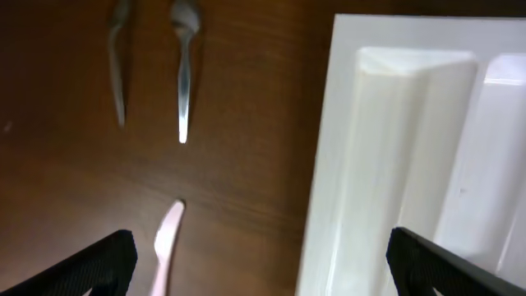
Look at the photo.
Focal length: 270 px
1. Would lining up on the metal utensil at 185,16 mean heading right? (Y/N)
N
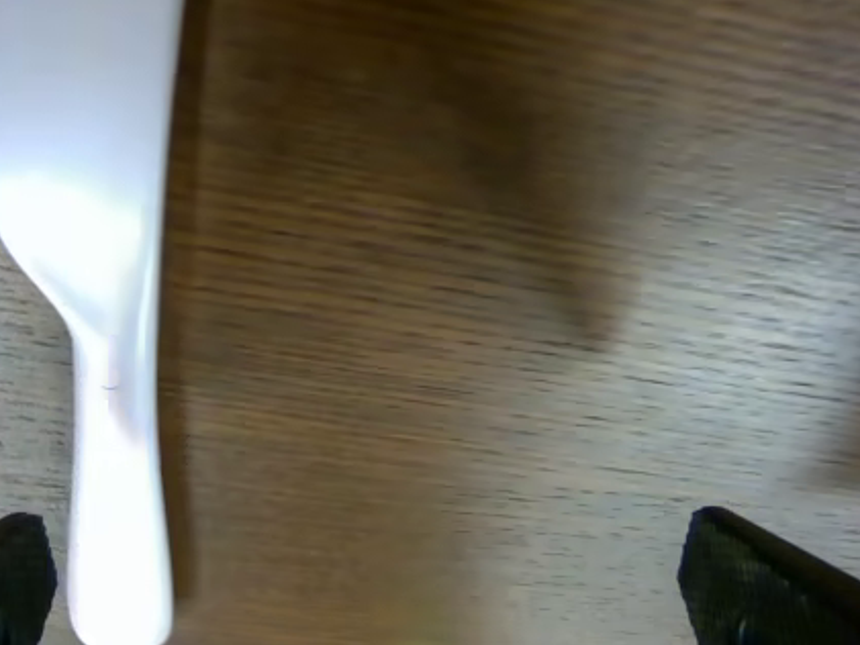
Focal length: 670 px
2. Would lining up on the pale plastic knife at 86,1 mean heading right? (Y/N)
N
